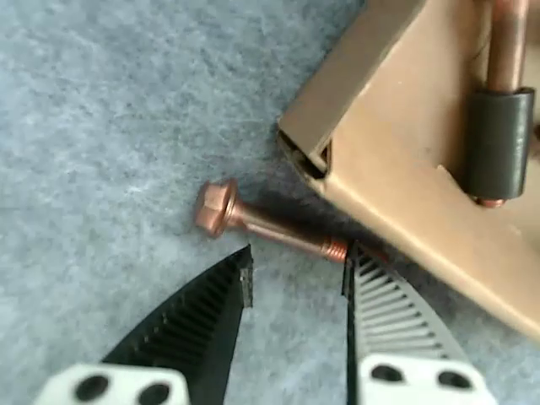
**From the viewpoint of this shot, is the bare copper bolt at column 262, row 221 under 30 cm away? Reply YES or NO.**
YES

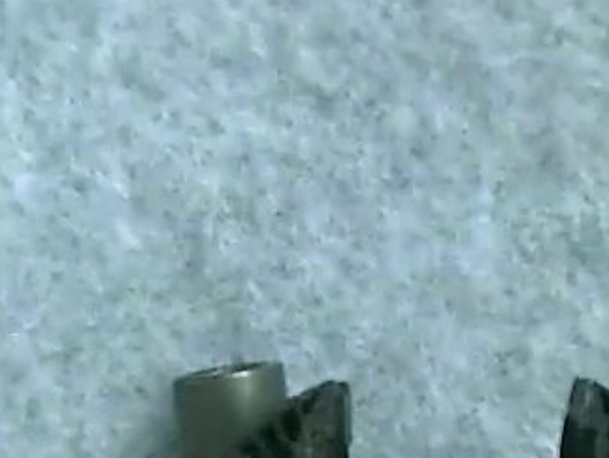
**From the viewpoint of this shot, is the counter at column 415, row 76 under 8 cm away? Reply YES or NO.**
NO

